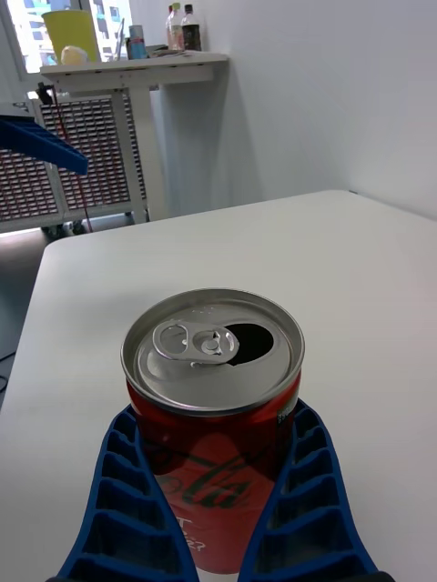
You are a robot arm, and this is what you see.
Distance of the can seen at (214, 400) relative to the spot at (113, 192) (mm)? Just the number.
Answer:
3408
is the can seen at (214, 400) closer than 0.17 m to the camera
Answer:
Yep
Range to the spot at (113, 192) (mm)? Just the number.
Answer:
3239
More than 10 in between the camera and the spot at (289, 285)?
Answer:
Yep
